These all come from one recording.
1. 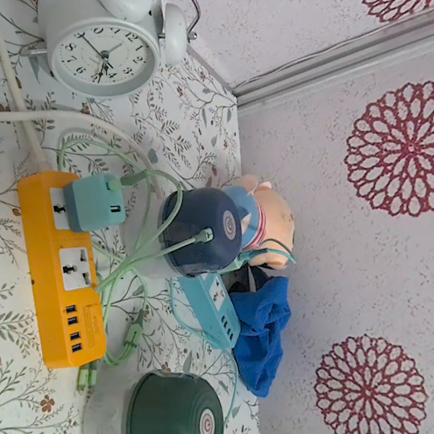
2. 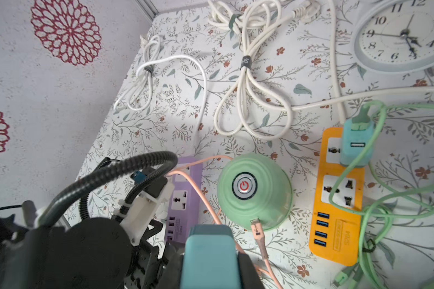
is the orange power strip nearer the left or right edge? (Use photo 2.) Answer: right
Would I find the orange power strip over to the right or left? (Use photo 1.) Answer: left
